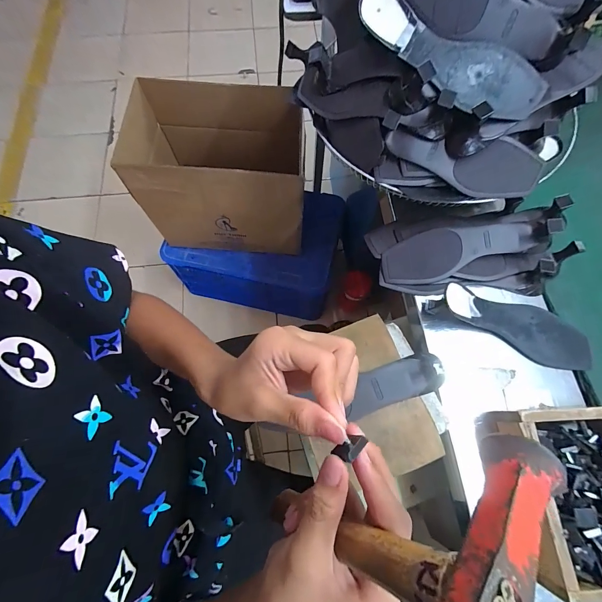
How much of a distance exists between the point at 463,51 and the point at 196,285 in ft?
3.414

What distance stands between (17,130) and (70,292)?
6.659ft

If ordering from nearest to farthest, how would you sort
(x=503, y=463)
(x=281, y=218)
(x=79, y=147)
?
(x=503, y=463) → (x=281, y=218) → (x=79, y=147)

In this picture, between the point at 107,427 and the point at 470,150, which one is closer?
the point at 107,427

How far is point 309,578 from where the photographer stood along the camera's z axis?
0.173 metres

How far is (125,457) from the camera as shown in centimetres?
27.0

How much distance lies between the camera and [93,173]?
61.05 inches

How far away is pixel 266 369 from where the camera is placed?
22.0cm

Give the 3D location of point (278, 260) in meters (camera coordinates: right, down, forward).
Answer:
(-0.074, -0.133, 1.018)

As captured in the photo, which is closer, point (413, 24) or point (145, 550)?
point (145, 550)

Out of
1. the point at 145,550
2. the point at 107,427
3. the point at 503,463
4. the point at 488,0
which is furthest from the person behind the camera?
the point at 488,0

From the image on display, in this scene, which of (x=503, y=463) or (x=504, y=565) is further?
(x=503, y=463)

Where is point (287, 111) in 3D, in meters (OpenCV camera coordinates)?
(-0.037, -0.520, 0.849)

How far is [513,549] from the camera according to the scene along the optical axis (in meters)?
0.122

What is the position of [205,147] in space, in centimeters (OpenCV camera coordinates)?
(-31.1, -50.3, 101.3)

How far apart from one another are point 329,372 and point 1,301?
230 millimetres

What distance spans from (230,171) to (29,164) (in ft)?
4.922

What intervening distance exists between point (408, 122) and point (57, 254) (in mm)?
444

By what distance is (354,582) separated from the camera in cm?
17.9

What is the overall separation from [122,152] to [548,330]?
89.0cm

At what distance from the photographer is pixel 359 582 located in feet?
0.583

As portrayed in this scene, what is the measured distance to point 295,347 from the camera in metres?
0.215

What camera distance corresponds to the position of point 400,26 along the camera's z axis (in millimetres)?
380
